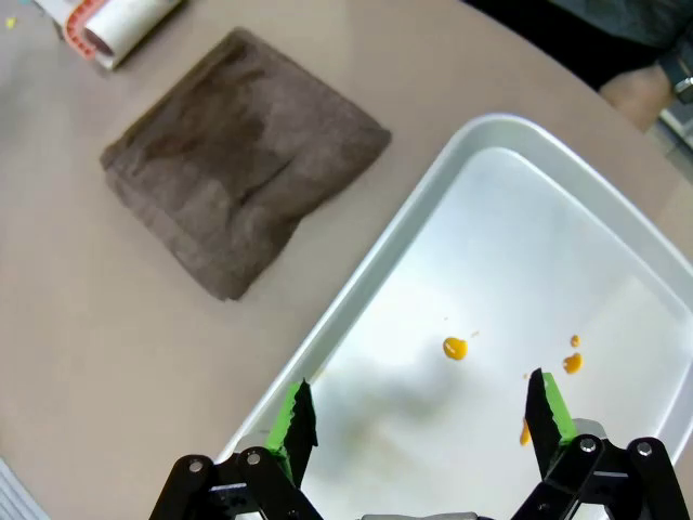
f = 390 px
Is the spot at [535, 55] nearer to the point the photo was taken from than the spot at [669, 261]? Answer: Nope
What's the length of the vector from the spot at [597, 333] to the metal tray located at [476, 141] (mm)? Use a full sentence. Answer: Between the spot at [597, 333] and the metal tray located at [476, 141], the distance is 162mm.
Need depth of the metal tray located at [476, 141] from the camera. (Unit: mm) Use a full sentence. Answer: From the lens, the metal tray located at [476, 141] is about 251mm away.
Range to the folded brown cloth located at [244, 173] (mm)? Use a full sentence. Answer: By my estimate, the folded brown cloth located at [244, 173] is 253mm from the camera.
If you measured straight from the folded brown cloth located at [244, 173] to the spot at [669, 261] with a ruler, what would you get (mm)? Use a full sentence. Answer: distance from the folded brown cloth located at [244, 173] to the spot at [669, 261] is roughly 331mm
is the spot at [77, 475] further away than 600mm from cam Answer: Nope
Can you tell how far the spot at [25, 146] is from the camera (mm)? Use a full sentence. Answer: From the lens, the spot at [25, 146] is about 278mm away.
